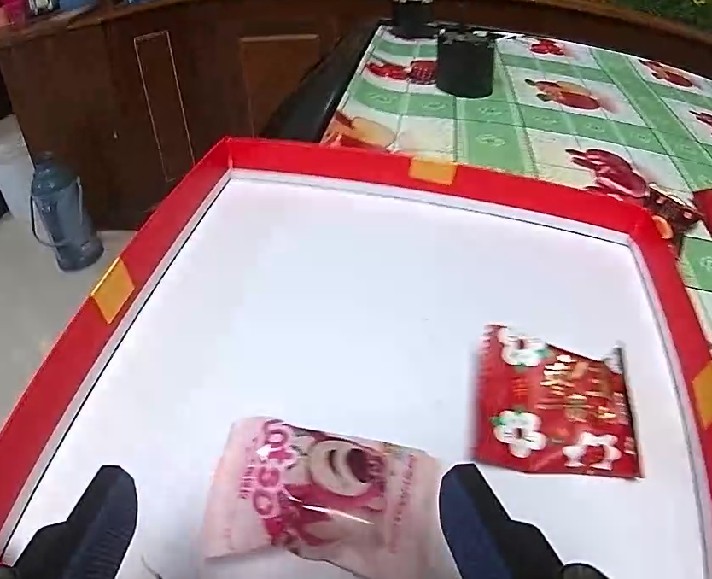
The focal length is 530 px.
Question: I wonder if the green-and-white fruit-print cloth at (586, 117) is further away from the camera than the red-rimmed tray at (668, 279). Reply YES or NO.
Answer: YES

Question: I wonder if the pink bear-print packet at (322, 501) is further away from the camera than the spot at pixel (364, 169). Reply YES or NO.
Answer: NO

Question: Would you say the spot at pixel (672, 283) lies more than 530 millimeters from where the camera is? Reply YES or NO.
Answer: NO

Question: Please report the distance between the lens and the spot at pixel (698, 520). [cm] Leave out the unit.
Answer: 15.8

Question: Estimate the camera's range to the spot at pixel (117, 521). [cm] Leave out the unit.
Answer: 9.2

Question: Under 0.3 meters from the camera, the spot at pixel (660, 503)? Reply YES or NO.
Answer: YES

